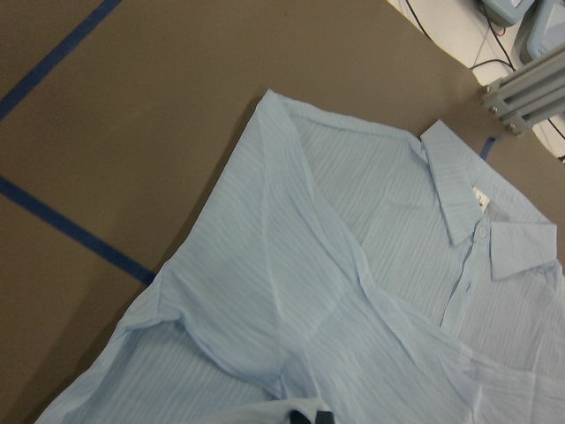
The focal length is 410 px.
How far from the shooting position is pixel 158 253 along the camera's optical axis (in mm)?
315

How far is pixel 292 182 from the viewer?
1.236 ft

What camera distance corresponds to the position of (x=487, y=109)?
0.50 meters

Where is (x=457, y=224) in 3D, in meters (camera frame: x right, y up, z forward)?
(0.190, -0.011, 0.447)

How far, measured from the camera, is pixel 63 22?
325 mm

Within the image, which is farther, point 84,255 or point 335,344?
point 335,344

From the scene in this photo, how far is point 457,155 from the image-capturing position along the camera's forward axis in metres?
0.47

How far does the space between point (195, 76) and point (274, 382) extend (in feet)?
0.88

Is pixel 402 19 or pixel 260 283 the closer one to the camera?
pixel 260 283

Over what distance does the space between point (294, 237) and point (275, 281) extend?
0.142 ft

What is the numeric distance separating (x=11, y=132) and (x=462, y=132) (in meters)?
0.45

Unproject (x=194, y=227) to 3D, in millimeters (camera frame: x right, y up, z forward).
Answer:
(-71, -10, 331)

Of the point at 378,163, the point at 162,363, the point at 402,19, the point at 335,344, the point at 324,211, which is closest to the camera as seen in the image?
the point at 162,363

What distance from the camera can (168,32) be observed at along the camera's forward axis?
36.1 centimetres

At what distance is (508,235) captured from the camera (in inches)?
18.72

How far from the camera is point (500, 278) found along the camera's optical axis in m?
0.46

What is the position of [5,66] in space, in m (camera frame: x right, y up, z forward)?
(-0.205, 0.109, 0.301)

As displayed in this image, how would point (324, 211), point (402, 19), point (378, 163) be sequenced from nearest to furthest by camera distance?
point (324, 211) → point (378, 163) → point (402, 19)

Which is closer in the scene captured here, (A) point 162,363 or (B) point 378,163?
(A) point 162,363

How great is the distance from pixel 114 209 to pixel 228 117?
127mm

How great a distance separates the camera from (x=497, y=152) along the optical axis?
50.0 centimetres

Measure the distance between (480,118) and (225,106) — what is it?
1.053 feet

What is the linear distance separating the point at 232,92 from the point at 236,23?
73 millimetres
